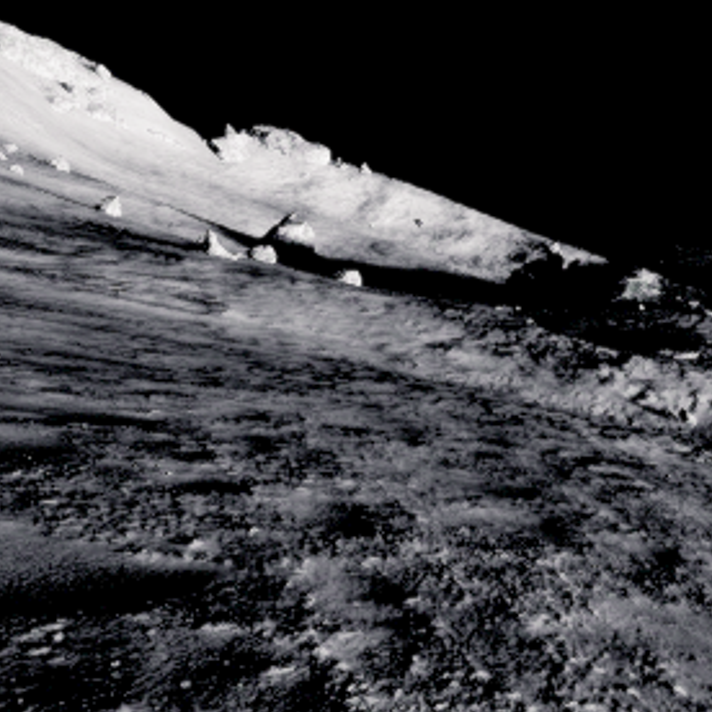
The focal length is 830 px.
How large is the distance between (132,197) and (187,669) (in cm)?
8558

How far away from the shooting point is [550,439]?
14903mm

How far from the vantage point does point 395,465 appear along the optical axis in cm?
876

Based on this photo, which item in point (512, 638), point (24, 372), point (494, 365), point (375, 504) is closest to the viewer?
point (512, 638)

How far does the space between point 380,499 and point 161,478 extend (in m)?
1.82

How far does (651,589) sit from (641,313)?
52.8 metres

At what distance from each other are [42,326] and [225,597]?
10.8 m

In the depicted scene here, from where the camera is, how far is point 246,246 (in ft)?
257

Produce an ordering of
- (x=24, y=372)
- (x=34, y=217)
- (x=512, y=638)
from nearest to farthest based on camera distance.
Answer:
(x=512, y=638) < (x=24, y=372) < (x=34, y=217)

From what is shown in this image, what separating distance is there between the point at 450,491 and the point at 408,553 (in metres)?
2.69

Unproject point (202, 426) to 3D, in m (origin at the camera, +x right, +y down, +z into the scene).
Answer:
(-1.38, 0.70, 8.40)

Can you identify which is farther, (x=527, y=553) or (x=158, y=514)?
(x=527, y=553)

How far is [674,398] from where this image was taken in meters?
30.0

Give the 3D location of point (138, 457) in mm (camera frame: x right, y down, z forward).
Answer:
(-1520, 768, 6531)

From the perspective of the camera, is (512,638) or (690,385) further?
(690,385)

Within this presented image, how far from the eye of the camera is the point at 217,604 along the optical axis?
12.5 ft

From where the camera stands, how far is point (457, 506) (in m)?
7.37

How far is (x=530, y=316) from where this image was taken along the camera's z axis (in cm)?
5279

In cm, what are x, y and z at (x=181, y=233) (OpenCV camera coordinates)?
(-1358, -1003, 7341)

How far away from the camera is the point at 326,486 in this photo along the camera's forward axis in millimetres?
7000

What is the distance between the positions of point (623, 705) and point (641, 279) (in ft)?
208

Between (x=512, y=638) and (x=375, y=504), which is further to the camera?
(x=375, y=504)

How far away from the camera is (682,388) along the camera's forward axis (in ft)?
104
